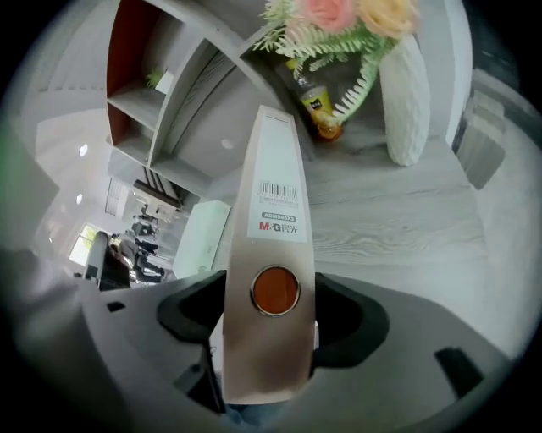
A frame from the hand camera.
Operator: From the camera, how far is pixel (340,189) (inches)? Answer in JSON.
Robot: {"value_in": 9.2}
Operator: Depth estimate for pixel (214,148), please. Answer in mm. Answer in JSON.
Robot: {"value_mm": 490}
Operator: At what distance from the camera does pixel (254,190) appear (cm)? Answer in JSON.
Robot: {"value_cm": 8.8}
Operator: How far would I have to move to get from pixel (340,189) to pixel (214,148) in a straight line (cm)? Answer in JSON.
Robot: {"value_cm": 51.1}
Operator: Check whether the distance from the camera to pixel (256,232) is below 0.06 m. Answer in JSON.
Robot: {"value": false}
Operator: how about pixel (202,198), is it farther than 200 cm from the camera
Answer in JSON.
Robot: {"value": false}
